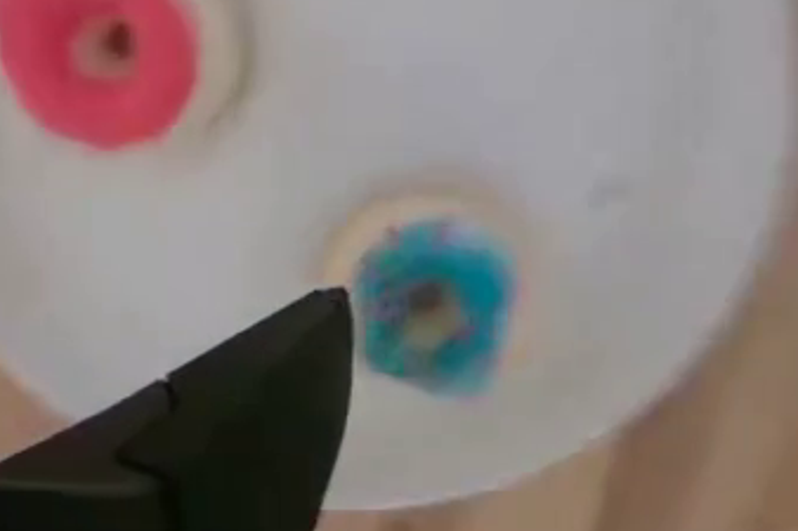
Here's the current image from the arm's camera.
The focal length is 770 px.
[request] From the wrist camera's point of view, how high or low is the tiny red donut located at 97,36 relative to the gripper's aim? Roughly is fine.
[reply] That's 28 millimetres up, gripper frame.
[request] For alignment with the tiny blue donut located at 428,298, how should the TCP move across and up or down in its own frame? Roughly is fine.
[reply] To center the tiny blue donut located at 428,298 on the tool axis, the gripper moves 27 millimetres left and 31 millimetres down.
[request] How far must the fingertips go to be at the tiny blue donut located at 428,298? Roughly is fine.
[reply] 69 millimetres from the fingertips.
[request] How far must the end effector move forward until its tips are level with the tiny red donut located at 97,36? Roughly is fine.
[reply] The tiny red donut located at 97,36 is 55 millimetres ahead.
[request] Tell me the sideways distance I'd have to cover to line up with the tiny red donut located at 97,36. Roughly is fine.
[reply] Estimate: 92 millimetres left.
